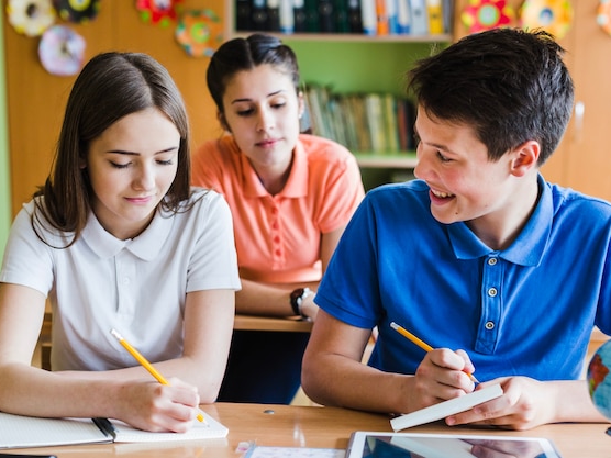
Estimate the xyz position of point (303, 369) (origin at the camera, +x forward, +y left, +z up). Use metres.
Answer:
(1.47, 0.00, -0.25)

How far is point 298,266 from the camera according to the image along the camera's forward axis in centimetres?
244

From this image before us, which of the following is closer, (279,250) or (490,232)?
(490,232)

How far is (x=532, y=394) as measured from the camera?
1.22m

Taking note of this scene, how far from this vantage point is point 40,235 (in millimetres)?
1557

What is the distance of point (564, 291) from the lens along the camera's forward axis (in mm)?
1422

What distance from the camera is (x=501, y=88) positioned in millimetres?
1323

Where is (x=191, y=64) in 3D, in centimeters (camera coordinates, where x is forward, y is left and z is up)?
(404, 55, 79)

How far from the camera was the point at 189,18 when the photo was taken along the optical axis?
13.1 feet

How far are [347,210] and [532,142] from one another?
1073mm

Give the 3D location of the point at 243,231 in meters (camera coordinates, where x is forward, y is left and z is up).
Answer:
(2.41, 0.18, -0.01)

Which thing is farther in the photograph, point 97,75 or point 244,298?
point 244,298

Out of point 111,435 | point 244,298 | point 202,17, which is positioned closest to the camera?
point 111,435

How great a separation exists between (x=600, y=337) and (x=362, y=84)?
1914 millimetres

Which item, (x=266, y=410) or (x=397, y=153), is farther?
(x=397, y=153)

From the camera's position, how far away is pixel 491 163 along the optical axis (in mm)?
1363

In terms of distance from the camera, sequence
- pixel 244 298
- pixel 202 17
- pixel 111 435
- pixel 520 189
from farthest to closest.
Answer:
pixel 202 17
pixel 244 298
pixel 520 189
pixel 111 435

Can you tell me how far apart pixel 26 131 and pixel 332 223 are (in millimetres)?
2341

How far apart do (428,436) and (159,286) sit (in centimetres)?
64

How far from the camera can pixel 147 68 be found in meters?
1.59

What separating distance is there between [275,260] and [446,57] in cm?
116

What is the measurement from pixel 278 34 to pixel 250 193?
6.07 ft

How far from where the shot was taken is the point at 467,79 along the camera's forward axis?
1.32 meters
